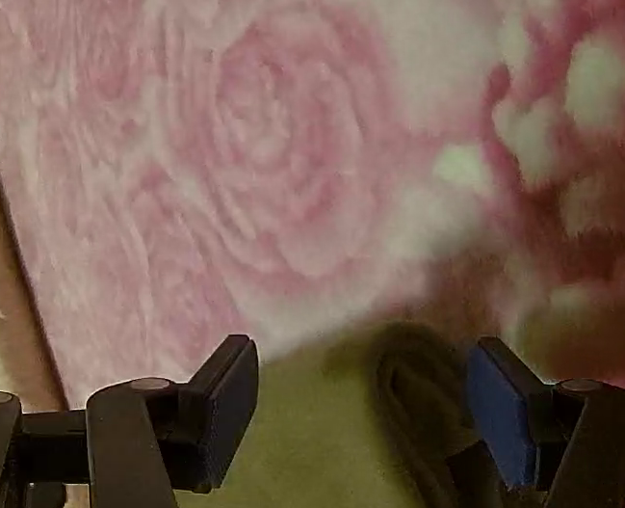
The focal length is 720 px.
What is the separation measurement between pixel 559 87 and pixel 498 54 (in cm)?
1.7

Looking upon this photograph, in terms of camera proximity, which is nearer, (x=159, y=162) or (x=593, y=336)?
(x=593, y=336)

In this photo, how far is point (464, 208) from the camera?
169mm

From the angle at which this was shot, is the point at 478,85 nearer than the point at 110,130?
Yes

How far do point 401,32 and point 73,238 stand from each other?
0.361 m

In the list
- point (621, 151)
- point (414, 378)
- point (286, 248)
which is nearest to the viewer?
point (621, 151)

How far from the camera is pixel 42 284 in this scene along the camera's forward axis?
59.9cm

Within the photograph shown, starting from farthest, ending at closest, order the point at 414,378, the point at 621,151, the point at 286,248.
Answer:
the point at 286,248
the point at 414,378
the point at 621,151

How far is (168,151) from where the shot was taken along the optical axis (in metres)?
0.298

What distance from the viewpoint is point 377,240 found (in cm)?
19.9

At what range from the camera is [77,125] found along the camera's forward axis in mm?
403

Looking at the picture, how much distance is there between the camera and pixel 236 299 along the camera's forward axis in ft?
0.921

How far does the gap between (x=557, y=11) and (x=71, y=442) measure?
4.57 inches

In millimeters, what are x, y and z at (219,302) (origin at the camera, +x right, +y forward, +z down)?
(-39, 295, 20)

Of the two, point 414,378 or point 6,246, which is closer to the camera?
point 414,378

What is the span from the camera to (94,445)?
0.082 m

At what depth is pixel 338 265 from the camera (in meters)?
0.218

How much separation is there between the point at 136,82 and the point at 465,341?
200 mm

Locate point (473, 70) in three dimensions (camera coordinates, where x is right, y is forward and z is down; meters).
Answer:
(0.036, 0.154, -0.041)

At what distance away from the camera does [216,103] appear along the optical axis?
9.94 inches

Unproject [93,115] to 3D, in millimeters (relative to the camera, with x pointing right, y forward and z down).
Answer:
(-119, 372, -73)

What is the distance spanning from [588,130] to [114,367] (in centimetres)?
41.0

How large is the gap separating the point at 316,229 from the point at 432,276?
5.0cm
